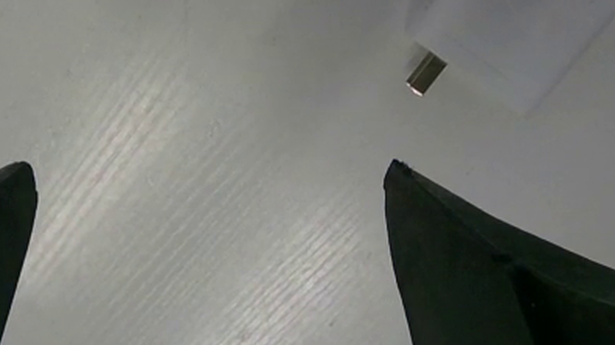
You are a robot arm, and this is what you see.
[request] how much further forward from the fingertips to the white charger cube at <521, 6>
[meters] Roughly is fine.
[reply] 0.09 m
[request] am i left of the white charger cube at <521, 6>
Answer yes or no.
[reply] yes
